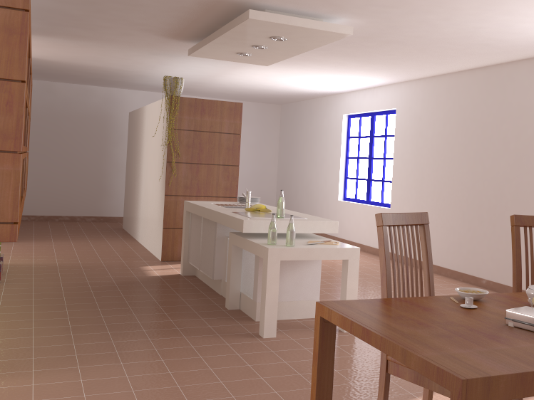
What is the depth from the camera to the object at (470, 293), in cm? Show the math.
Edges: (455, 290), (489, 292)
Physical span across the view ≈ 13.8 cm
Span in pixels = sqrt((489 - 455)^2 + (292 - 290)^2) = 34 px
Focal length ≈ 630 px
Depth = focal length * physical span / span in pixels = 630 * 13.8 / 34 = 255.7 cm
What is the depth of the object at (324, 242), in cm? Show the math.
Edges: (307, 243), (338, 242)
Physical span across the view ≈ 24.6 cm
Span in pixels = sqrt((338 - 307)^2 + (243 - 242)^2) = 31 px
Depth = focal length * physical span / span in pixels = 630 * 24.6 / 31 = 499.9 cm
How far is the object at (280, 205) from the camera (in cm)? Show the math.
Edges: (282, 190), (280, 217)
Physical span across the view ≈ 23.2 cm
Span in pixels = sqrt((282 - 280)^2 + (217 - 190)^2) = 27 px
Depth = focal length * physical span / span in pixels = 630 * 23.2 / 27 = 541.3 cm
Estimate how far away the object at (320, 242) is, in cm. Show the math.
Edges: (307, 242), (334, 241)
Physical span across the view ≈ 21.4 cm
Span in pixels = sqrt((334 - 307)^2 + (242 - 241)^2) = 27 px
Depth = focal length * physical span / span in pixels = 630 * 21.4 / 27 = 499.3 cm
